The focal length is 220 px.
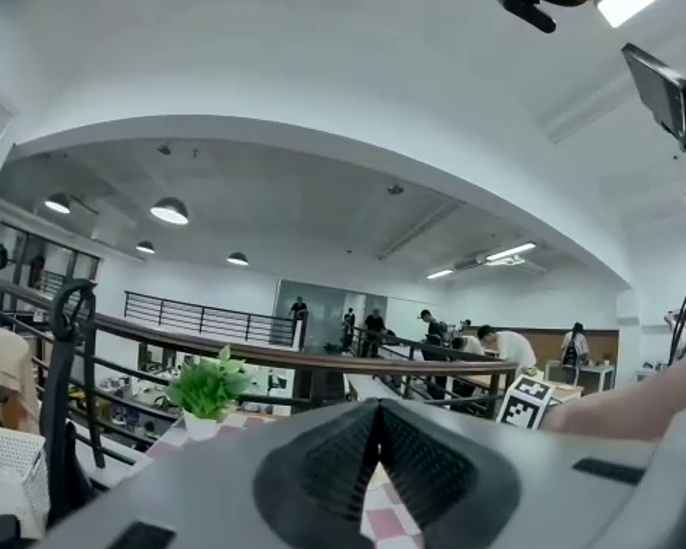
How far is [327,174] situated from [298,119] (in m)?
2.487

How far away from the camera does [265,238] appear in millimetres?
5839

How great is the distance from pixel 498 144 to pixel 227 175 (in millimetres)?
4131

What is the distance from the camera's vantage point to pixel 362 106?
49.21 inches

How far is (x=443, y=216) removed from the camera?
151.31 inches

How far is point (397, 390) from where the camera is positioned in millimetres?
3282

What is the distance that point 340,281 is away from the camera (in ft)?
19.370

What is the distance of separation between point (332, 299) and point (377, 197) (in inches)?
127.75

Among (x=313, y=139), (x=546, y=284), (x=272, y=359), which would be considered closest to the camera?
(x=272, y=359)

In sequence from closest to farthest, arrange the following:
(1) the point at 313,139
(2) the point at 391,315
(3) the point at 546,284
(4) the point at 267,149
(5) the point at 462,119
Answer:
(1) the point at 313,139
(5) the point at 462,119
(4) the point at 267,149
(3) the point at 546,284
(2) the point at 391,315

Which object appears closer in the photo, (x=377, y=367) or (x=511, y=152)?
(x=377, y=367)

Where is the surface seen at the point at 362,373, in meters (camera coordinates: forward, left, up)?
(1.012, -0.089, -0.489)

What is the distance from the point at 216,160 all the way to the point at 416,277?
5.431 meters

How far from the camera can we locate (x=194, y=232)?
18.436ft

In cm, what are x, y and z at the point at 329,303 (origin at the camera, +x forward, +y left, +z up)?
(615.3, 39.9, -81.8)

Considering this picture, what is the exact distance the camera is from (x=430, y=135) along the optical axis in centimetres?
130.5

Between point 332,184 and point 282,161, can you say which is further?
point 332,184

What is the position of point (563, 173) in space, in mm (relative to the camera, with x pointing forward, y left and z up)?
(1660, -2487, 1256)

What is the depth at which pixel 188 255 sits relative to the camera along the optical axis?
557.2cm

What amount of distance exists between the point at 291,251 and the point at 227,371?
550.1 cm

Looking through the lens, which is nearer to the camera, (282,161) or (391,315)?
(282,161)

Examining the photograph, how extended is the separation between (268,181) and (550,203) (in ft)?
13.689

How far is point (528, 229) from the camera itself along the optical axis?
154.0 centimetres
